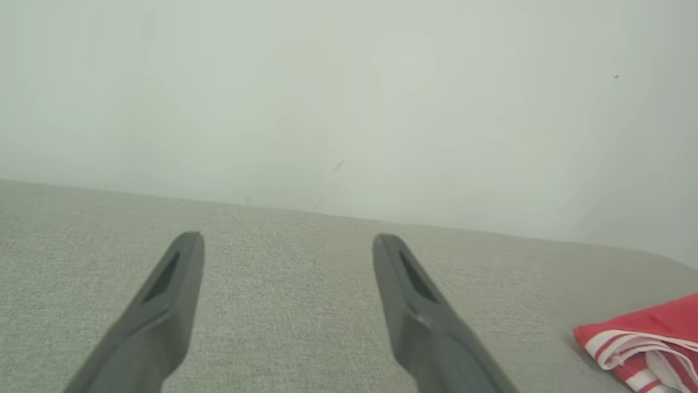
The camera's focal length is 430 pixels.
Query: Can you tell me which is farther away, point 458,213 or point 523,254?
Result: point 458,213
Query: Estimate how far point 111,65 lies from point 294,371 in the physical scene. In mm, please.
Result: approximately 428 mm
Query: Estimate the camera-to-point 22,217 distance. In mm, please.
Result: approximately 275 mm
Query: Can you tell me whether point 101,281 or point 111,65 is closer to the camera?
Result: point 101,281
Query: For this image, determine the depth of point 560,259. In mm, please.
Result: approximately 478 mm
